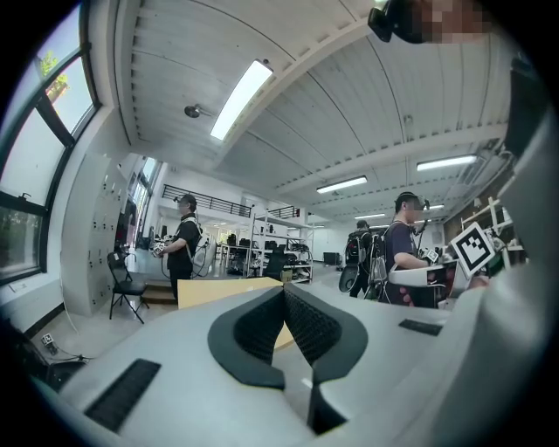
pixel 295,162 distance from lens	2.54 metres
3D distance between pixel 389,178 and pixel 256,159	3.11 metres
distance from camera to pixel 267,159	2.49 metres
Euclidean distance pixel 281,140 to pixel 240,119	0.73 metres
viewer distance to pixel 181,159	2.15 metres
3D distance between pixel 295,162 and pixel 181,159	2.34 metres
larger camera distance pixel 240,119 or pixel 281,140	pixel 281,140
